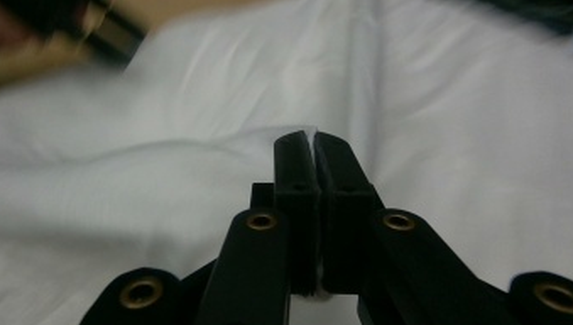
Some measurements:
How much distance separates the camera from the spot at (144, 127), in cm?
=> about 32.7 cm
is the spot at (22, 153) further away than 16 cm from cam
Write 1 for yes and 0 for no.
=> 1
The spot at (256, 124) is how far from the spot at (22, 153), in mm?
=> about 195 mm
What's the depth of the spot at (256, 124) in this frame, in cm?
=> about 33.5 cm
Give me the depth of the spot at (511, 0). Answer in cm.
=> about 190.1 cm
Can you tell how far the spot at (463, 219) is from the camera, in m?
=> about 0.278 m
